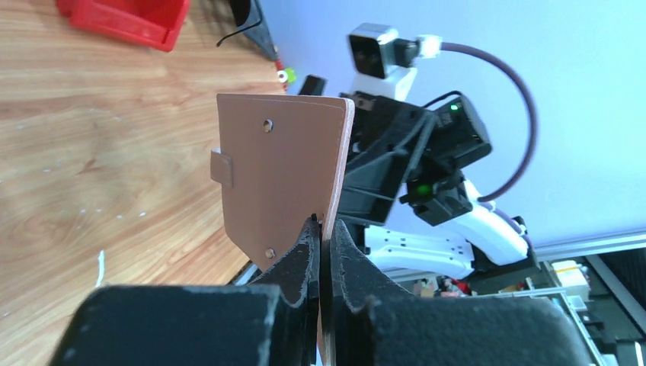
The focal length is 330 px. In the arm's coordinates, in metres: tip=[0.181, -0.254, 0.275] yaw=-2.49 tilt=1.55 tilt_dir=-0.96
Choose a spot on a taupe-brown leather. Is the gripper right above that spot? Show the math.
Taupe-brown leather: at (279, 168)
Spot straight below the gripper: (24, 305)
Error right in the picture ≈ -0.013 m (as if seen from straight overhead; perspective puts the point's pixel right of the landing spot)
Error up in the picture ≈ 0.033 m
Picture right, in the arm's axes = (cos(yaw), sin(yaw)) = (cos(-2.49), sin(-2.49)) = (-0.795, -0.606)
Picture up, in the arm's axes = (-sin(yaw), cos(yaw)) = (0.606, -0.795)
Move = error right × picture right + error up × picture up = -0.013 × (-0.795, -0.606) + 0.033 × (0.606, -0.795) = (0.030, -0.018) m
New position = tip + move = (0.181, -0.254) + (0.030, -0.018) = (0.211, -0.272) m
Length of the move = √(0.030² + (-0.018)²) = 0.035 m
Lined up (within 0.02 m)? 0.035 ≥ 0.02, so no
